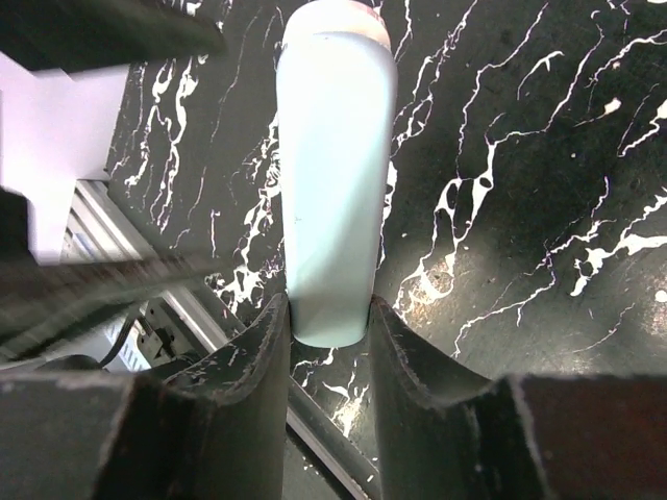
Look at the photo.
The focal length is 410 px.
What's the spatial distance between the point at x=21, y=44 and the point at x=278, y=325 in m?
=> About 0.130 meters apart.
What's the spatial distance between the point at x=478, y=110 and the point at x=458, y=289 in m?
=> About 0.101 meters apart.
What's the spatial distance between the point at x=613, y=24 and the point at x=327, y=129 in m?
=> About 0.176 meters apart.
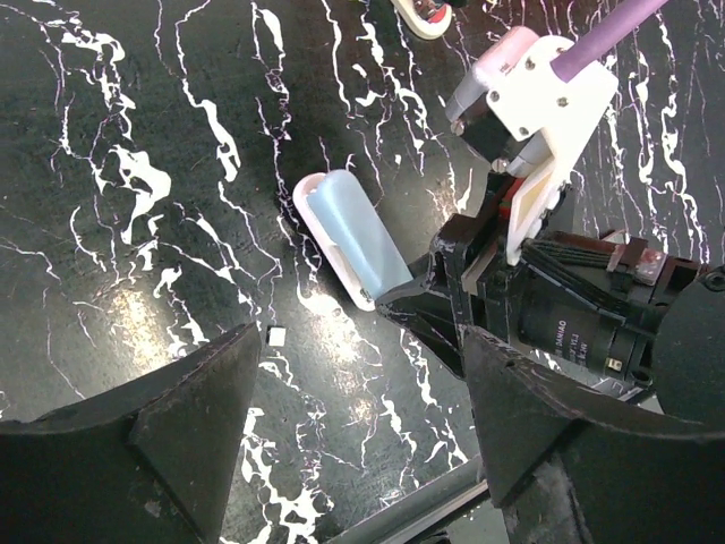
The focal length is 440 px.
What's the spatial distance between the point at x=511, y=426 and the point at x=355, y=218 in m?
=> About 0.185 meters apart.
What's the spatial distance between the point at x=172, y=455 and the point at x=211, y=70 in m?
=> About 0.264 meters apart.
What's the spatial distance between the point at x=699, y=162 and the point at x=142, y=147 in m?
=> About 0.522 meters apart.
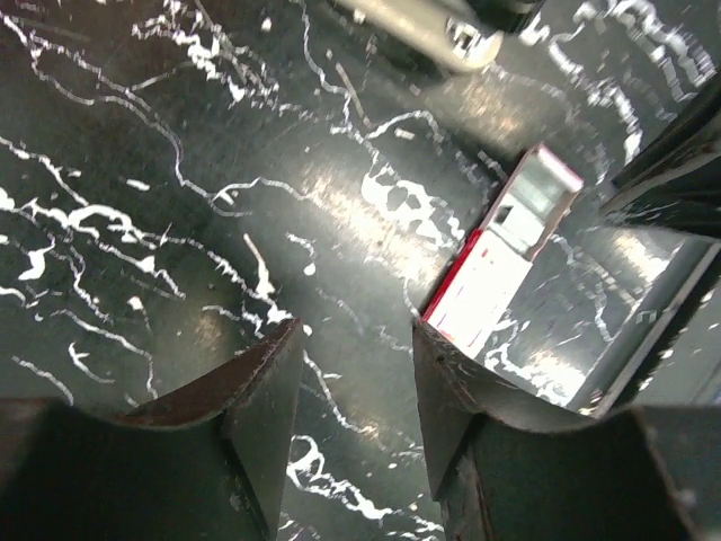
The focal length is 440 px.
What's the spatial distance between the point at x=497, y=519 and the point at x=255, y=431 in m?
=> About 0.047 meters apart.
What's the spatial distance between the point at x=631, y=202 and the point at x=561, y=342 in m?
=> About 0.115 meters apart.
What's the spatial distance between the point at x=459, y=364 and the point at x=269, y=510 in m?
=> About 0.056 meters apart.
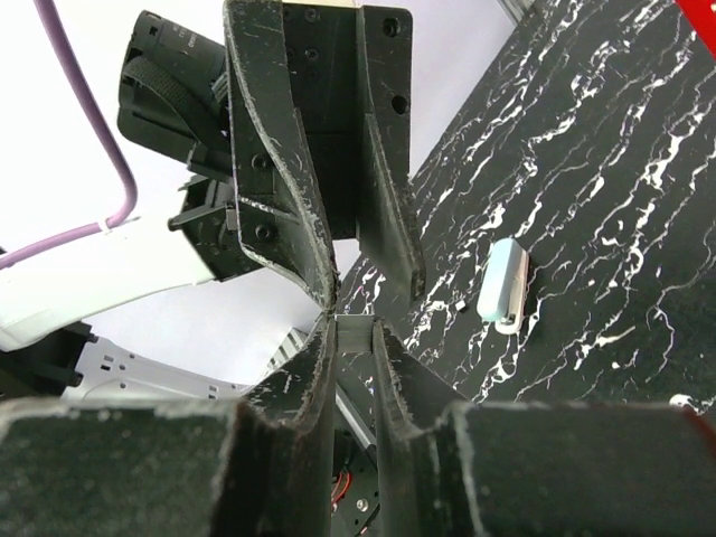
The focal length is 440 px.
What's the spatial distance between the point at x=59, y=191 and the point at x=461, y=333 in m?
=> About 0.600 meters apart.
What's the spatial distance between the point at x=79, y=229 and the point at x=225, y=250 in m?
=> About 0.113 meters apart.
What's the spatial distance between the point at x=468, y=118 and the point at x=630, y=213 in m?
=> About 0.374 meters apart.
